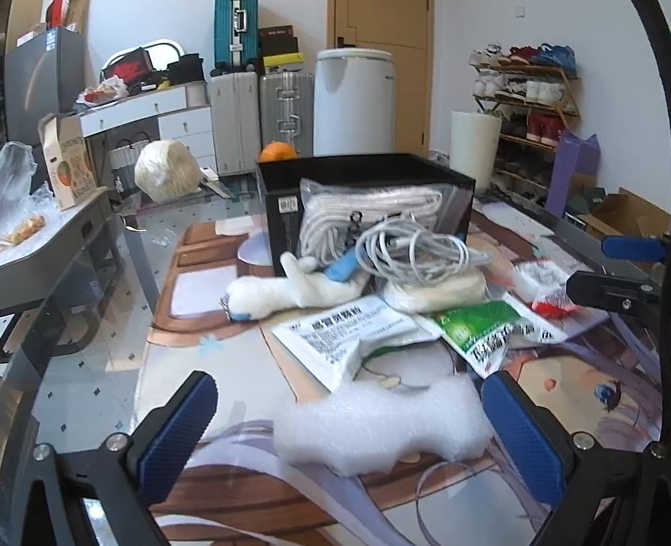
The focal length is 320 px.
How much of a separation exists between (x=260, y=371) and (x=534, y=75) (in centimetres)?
188.5

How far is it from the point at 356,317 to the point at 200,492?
13.9 centimetres

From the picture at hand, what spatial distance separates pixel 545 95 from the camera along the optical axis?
112.9cm

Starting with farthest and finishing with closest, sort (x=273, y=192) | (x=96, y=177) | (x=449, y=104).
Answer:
(x=449, y=104) > (x=96, y=177) > (x=273, y=192)

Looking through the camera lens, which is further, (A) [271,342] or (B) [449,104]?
(B) [449,104]

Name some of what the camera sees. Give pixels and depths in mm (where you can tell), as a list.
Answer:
- side cabinet (38,258)
- white printed pouch (348,336)
- grey cable coil (415,253)
- white plush toy (286,294): 203 mm
- bagged white rope (368,212)
- black box (363,170): 336 mm

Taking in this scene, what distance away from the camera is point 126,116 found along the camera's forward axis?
1458mm

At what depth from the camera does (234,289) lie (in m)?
0.205

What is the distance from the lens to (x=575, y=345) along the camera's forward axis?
0.568 ft

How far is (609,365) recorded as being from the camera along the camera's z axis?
5.99 inches

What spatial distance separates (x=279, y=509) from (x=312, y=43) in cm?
259.2

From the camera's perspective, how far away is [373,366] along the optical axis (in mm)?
174

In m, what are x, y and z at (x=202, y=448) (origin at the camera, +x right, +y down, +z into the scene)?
(-0.065, 0.083, 0.126)

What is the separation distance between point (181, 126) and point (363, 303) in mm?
1947

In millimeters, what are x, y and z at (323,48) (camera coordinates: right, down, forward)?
(-114, -1710, 1978)

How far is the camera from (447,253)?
21.0cm

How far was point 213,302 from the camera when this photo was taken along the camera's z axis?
0.226m

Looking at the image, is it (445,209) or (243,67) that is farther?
(243,67)
